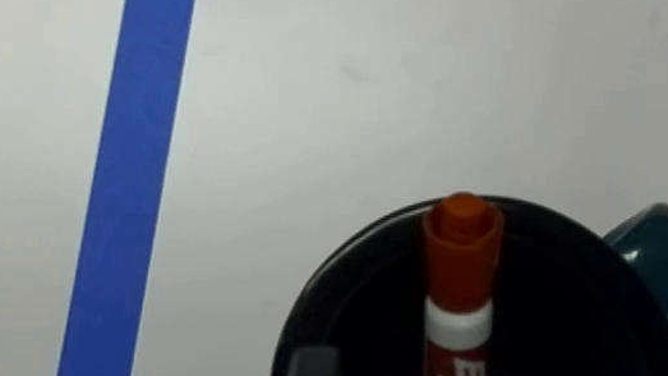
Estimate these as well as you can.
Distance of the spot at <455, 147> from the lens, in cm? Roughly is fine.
33cm
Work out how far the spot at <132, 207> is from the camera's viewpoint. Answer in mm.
324mm
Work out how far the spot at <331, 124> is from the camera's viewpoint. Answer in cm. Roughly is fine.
33cm
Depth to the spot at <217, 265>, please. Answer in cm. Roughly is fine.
32cm
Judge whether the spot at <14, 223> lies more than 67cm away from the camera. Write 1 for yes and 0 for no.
0
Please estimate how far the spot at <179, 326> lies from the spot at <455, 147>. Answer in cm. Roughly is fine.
11cm
